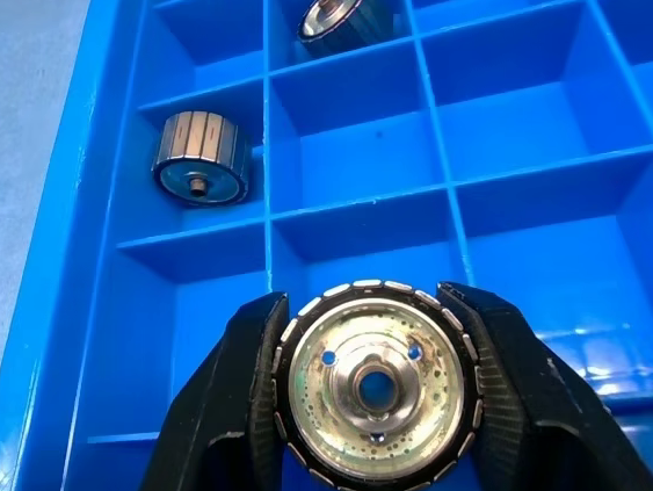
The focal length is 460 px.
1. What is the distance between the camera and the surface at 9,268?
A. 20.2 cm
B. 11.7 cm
A. 20.2 cm
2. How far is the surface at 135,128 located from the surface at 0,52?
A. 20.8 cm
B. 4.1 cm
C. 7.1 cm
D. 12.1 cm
A. 20.8 cm
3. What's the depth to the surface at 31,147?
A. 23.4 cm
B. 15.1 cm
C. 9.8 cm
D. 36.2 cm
A. 23.4 cm
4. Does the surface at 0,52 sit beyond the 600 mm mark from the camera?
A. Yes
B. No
B. No
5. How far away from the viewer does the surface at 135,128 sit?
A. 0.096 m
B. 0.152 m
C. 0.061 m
B. 0.152 m
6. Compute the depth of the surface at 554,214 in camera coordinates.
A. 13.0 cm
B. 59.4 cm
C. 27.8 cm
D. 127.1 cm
A. 13.0 cm
